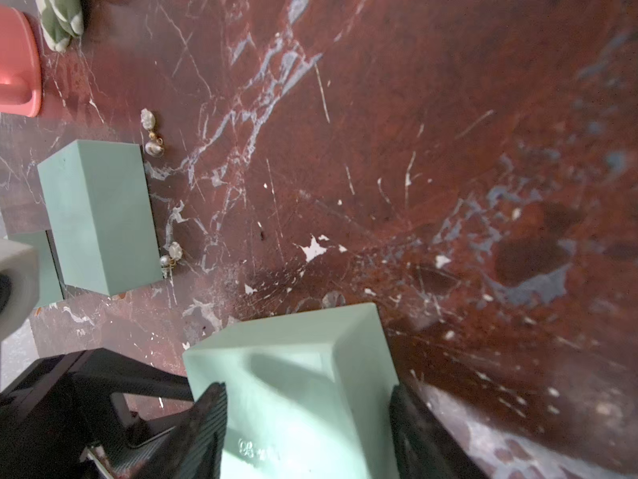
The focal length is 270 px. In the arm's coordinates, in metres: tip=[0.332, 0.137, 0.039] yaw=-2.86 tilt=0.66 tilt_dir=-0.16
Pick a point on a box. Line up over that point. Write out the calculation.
Box: at (294, 374)
Where the gripper would land: (307, 394)
Gap right in the picture ≈ -0.001 m
Gap up in the picture ≈ 0.010 m
Picture right, in the arm's axes = (cos(yaw), sin(yaw)) = (cos(-2.86), sin(-2.86)) = (-0.961, -0.278)
Picture up, in the arm's axes = (-sin(yaw), cos(yaw)) = (0.278, -0.961)
Move = gap right × picture right + gap up × picture up = -0.001 × (-0.961, -0.278) + 0.010 × (0.278, -0.961) = (0.004, -0.009) m
Goal = tip + move = (0.332, 0.137) + (0.004, -0.009) = (0.336, 0.128) m
Length of the move = √(0.004² + (-0.009)²) = 0.010 m
Lined up before the move (within 0.02 m)? 0.010 < 0.02, so yes
